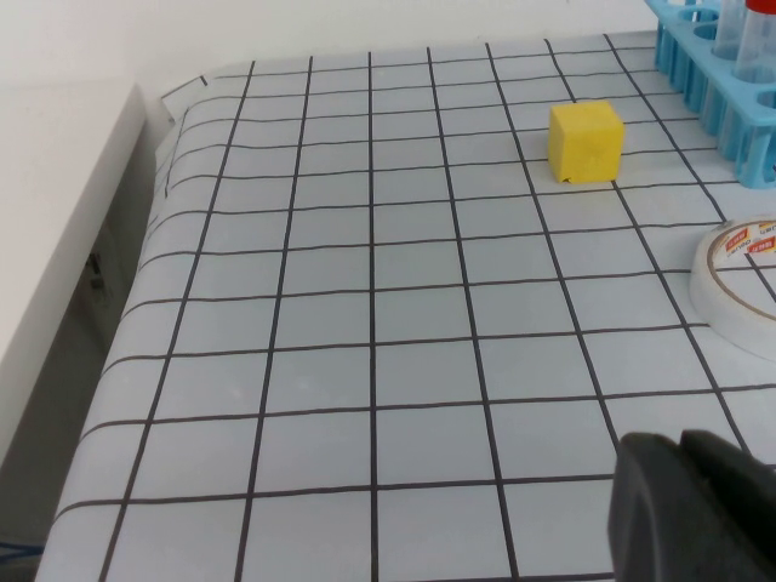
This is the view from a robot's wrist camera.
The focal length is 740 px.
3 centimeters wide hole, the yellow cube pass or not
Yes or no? no
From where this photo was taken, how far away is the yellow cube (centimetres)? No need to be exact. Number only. 45
